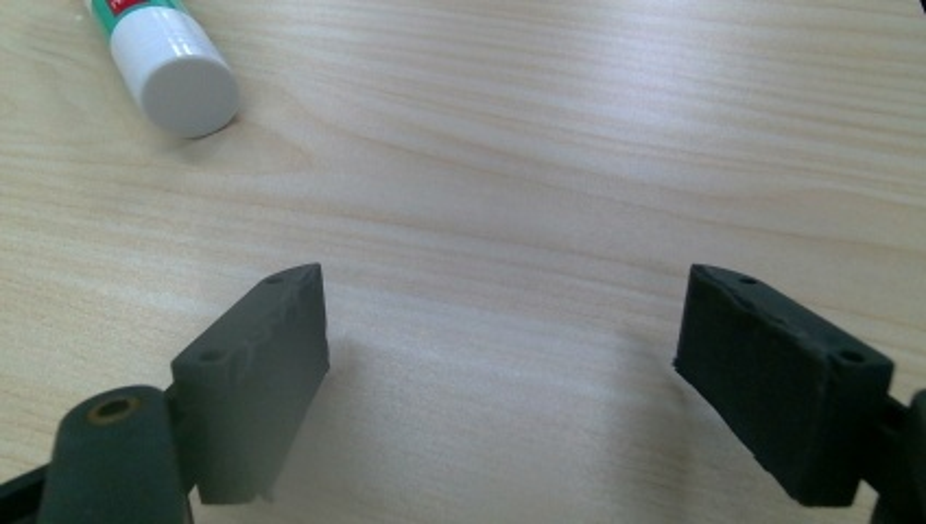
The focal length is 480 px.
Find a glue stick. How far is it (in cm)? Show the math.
Pixel: (171, 66)
Endpoints: (125, 78), (207, 37)
Apparent span = sqrt((207 - 125)^2 + (78 - 37)^2) = 92 px
Real span: about 2.4 cm
Depth = focal length * real span / apparent span = 480 * 2.4 / 92 = 12.5 cm
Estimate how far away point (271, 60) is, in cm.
15.9
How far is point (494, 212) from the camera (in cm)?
13.1
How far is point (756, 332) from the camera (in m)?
0.072
